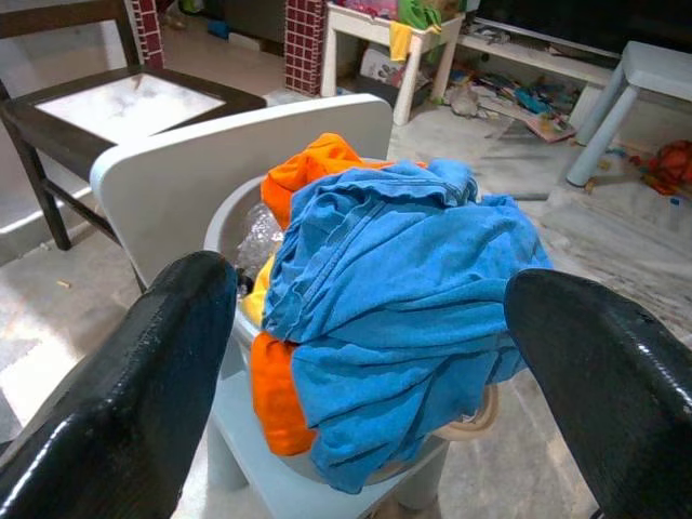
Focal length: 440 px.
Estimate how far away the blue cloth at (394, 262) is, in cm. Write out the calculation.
True size ≈ 20.5 cm
Opposite edges: (360, 169), (452, 419)
Apparent size = sqrt((452 - 360)^2 + (419 - 169)^2) = 266 px
Distance from the camera = focal length * true size / apparent size = 440 * 20.5 / 266 = 33.9 cm
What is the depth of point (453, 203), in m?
0.350
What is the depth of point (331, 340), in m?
0.317
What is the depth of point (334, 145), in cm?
44.0
